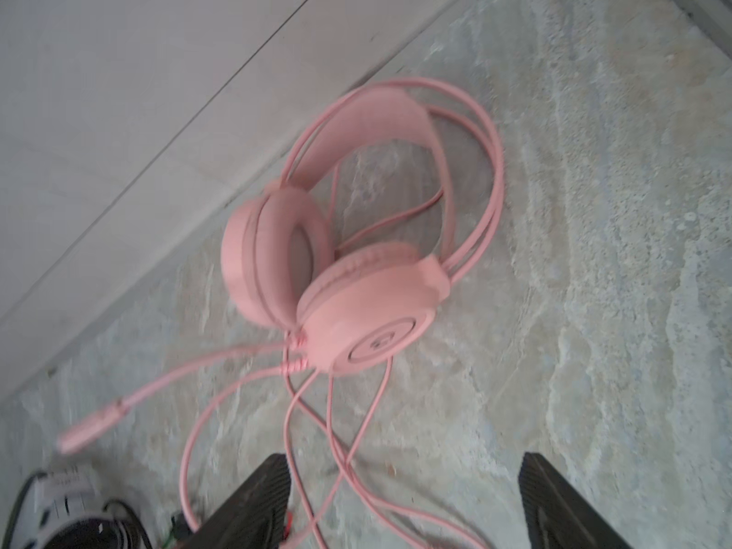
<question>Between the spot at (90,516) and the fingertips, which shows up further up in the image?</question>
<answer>The fingertips are further up in the image.</answer>
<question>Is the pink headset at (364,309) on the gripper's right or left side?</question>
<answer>Relative to the end effector, the pink headset at (364,309) falls on the left.</answer>
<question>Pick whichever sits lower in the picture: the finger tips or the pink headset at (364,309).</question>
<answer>In the picture, the finger tips appear lower than the pink headset at (364,309).</answer>
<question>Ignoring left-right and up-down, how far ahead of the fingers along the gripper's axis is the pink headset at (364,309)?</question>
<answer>In the gripper's forward direction, the gap from the tips to the pink headset at (364,309) measures 9.4 centimetres.</answer>
